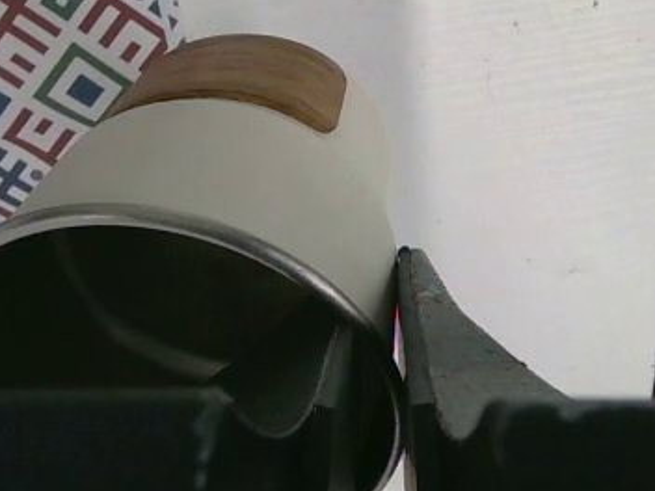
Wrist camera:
Depth estimate for the spot at column 240, row 168, please.
A) 33 mm B) 18 mm C) 113 mm D) 61 mm
Answer: C
Using depth, how far is the spot at column 285, row 164 from the spot at column 240, row 168 in mm?
Answer: 9 mm.
How far into the scene is the spot at column 481, row 13, counting from the camera?
A) 384 mm B) 247 mm
Answer: B
What's the depth of the spot at column 40, row 103 in this frame?
A) 259 mm B) 382 mm
Answer: A
Need depth of the spot at column 289, row 253 from the camera.
A) 194 mm B) 102 mm C) 371 mm
Answer: B
